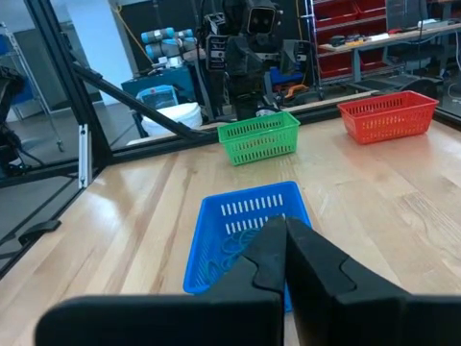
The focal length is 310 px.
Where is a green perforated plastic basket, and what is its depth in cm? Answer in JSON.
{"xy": [258, 138], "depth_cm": 57.0}
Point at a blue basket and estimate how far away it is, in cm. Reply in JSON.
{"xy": [234, 211], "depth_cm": 37.7}
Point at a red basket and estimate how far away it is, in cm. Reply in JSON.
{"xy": [388, 116], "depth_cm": 53.9}
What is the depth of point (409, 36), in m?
3.01
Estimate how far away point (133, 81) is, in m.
2.53
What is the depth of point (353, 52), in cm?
320.3
